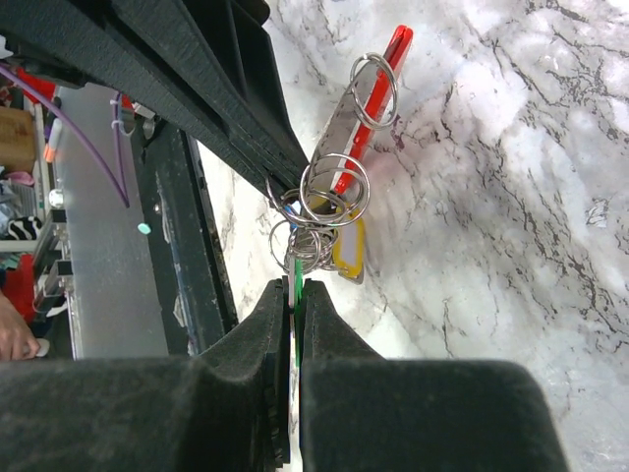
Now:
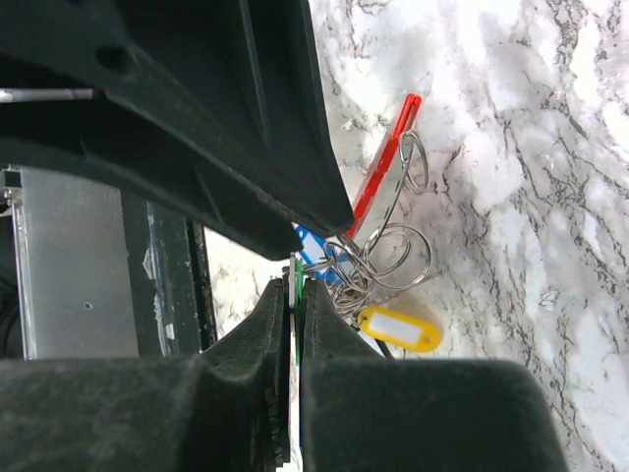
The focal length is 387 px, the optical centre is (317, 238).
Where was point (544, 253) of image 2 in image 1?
[575, 162]
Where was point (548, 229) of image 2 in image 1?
[572, 134]
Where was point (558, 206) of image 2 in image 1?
[576, 104]
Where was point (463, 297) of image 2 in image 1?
[495, 244]
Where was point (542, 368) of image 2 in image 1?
[614, 301]
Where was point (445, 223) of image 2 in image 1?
[456, 169]
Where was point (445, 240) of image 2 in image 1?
[460, 187]
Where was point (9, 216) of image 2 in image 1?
[67, 308]
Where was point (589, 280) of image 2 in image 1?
out of view
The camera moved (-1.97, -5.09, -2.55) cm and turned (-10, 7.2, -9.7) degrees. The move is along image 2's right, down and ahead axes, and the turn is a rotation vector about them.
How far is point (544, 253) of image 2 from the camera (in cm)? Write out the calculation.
Same point in image 1: (575, 162)
Lens distortion: small
Without the rotation = (575, 162) rotated by (10, -7.2, 9.7) degrees = (532, 138)
Parallax in y = 138 − 253 = -115 px
Pixels from centre = 138 − 238 = -100 px
Depth = (focal length × move down − pixels from centre × move ahead) ÷ parallax = (387 × (-5.09) − (-100) × (-2.55)) ÷ (-115) = (-1969.83 − 255) ÷ (-115) = -2224.83 ÷ (-115) = 19.3 cm
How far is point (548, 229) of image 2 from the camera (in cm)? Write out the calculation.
Same point in image 1: (572, 134)
Lens distortion: small
Without the rotation = (572, 134) rotated by (10, -7.2, 9.7) degrees = (537, 109)
Parallax in y = 109 − 229 = -120 px
Pixels from centre = 109 − 238 = -129 px
Depth = (focal length × move down − pixels from centre × move ahead) ÷ parallax = (387 × (-5.09) − (-129) × (-2.55)) ÷ (-120) = (-1969.83 − 328.95) ÷ (-120) = -2298.78 ÷ (-120) = 19.2 cm
